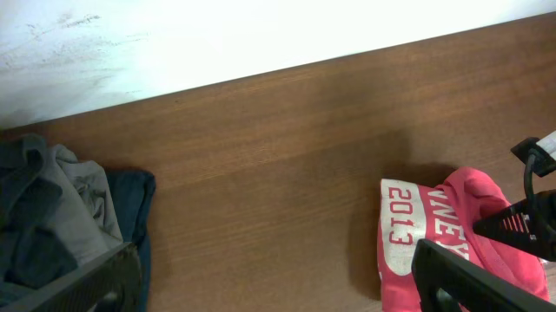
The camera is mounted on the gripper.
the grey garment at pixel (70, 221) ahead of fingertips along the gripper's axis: 16.8 centimeters
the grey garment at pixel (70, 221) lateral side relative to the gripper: Left
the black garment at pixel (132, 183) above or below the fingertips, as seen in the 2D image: Above
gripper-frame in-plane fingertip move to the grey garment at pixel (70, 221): Left by 22.4 centimeters, down by 12.3 centimeters
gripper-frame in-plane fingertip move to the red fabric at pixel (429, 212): Right by 19.9 centimeters, down by 15.7 centimeters
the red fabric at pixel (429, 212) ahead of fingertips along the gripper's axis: 23.0 centimeters
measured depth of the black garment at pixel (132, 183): 37.0 centimeters
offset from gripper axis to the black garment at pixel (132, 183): Left by 19.3 centimeters, down by 12.2 centimeters
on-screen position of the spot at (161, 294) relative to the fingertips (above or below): Below
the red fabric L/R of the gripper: Right
